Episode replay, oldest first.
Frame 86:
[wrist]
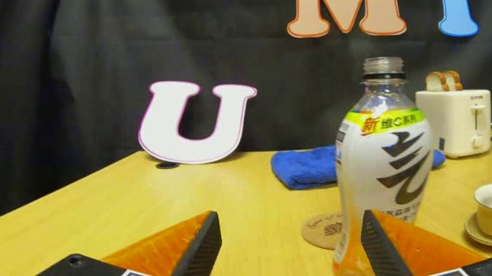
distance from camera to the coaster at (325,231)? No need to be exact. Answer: Estimated at 0.27m.
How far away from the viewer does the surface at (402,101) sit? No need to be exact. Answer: Depth: 0.14m.
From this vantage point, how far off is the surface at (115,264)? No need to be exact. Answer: It's about 0.09m away.
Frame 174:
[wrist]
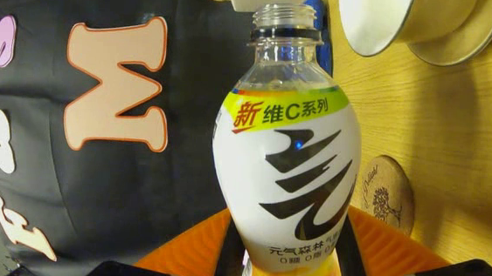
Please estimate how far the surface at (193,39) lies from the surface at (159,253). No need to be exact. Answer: About 0.63m, straight-line.
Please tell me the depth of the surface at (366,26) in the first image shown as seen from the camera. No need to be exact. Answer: The surface at (366,26) in the first image shown sits about 0.63m away.
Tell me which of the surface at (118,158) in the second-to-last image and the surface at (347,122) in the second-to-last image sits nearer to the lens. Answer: The surface at (347,122) in the second-to-last image is closest.
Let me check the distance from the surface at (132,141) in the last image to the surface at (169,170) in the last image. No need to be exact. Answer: ~0.12m
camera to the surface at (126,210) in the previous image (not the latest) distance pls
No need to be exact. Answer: Close to 0.33m.
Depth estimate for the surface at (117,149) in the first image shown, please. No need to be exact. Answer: 0.70m or so.
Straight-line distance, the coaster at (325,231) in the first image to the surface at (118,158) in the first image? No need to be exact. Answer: About 0.62m apart.
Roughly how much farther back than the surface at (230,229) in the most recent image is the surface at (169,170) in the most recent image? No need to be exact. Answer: 0.53m.
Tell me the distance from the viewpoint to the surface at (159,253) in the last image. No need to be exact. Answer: It's 0.10m away.
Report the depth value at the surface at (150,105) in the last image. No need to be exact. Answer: Its depth is about 0.64m.
